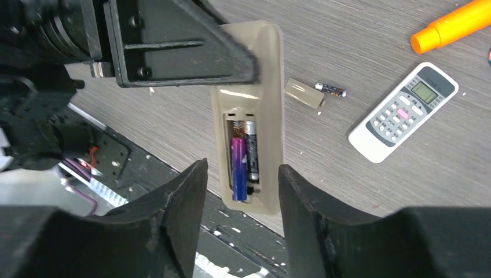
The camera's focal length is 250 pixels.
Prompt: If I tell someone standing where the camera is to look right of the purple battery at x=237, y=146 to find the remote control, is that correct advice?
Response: yes

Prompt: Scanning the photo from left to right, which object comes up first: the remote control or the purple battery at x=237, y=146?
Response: the purple battery

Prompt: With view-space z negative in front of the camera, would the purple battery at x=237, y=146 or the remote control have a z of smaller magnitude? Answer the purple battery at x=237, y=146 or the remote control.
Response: the purple battery

